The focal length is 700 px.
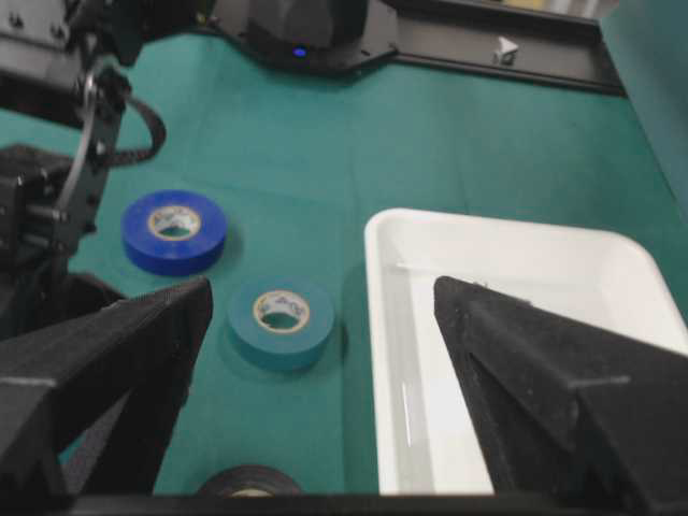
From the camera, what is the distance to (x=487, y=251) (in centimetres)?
52.7

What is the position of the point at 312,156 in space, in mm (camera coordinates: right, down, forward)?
(-24, -96, 601)

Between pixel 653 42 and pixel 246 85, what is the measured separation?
420 mm

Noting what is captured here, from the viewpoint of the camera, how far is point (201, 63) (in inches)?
26.35

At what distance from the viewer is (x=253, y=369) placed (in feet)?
1.453

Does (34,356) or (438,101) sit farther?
(438,101)

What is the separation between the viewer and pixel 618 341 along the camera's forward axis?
0.103 metres

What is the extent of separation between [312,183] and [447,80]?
24.0 cm

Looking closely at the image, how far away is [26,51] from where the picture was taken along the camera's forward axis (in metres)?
0.270

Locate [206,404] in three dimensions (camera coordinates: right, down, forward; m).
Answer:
(-0.080, 0.082, 0.420)

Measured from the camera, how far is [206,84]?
2.121ft

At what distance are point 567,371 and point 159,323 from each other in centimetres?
6.8

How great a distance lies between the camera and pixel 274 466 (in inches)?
15.76

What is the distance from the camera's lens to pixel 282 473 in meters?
0.378

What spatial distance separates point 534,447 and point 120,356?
0.070m

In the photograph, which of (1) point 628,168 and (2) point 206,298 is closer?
(2) point 206,298

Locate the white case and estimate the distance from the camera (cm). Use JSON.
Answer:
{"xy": [373, 280], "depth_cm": 46.0}

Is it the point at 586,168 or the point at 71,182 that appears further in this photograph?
the point at 586,168
